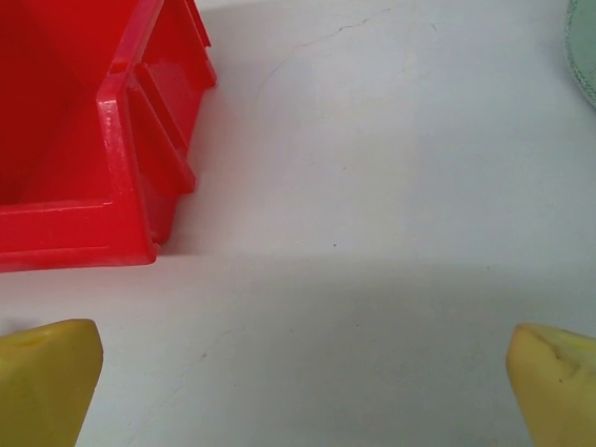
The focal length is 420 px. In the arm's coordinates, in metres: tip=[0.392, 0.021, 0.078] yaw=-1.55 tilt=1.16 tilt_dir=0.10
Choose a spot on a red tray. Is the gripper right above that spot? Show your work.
Red tray: at (88, 73)
Going straight down, the gripper lands at: (335, 408)
Error right in the picture ≈ -0.165 m
Error up in the picture ≈ 0.216 m
Picture right, in the arm's axes = (cos(yaw), sin(yaw)) = (cos(-1.55), sin(-1.55)) = (0.021, -1.000)
Picture up, in the arm's axes = (-sin(yaw), cos(yaw)) = (1.000, 0.021)
Move = error right * picture right + error up * picture up = -0.165 * (0.021, -1.000) + 0.216 * (1.000, 0.021) = (0.213, 0.170) m
Target = tip + move = (0.392, 0.021) + (0.213, 0.170) = (0.605, 0.191) m
Distance to move = sqrt(0.213^2 + 0.170^2) = 0.273 m
Lined up (within 0.02 m)? 0.273 >= 0.02, so no
